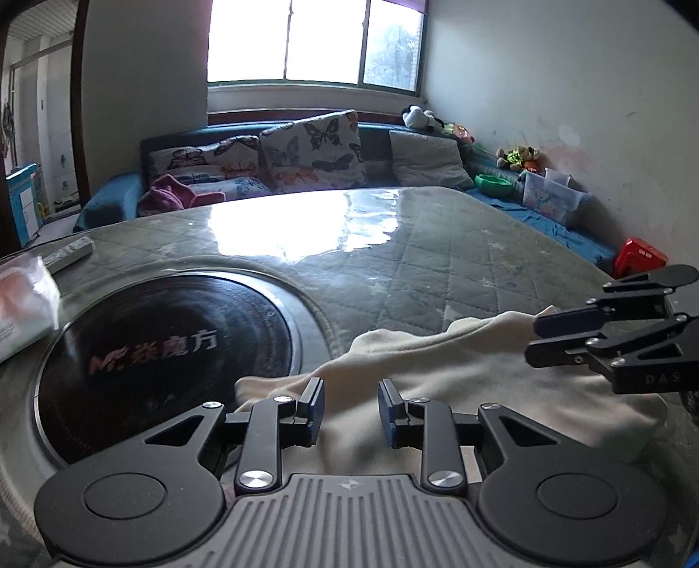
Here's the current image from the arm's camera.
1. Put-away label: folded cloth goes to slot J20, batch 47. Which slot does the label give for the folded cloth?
The label gives slot J20 for the folded cloth.
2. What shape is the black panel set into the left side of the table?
Round, like a disc
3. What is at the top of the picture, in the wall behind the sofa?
It is a window with bright daylight coming through it.
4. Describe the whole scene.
A black gripper reaches over a table with a quilted-looking cover, where a piece of cream fabric lies bunched up. Behind the table is a blue sofa with patterned cushions, with soft toys and a clear plastic bin off to the right. Daylight comes in from behind, and part of another black gripper shows at the right edge.
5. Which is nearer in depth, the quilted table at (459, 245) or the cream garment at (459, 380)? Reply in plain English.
Should be the cream garment.
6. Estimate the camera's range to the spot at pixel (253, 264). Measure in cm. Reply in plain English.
The depth is 33.4 centimetres.
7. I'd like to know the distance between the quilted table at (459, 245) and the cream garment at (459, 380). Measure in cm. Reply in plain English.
Approximately 27.7 centimetres.
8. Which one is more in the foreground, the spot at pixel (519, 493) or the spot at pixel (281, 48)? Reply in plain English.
Pretty sure it's the spot at pixel (519, 493).
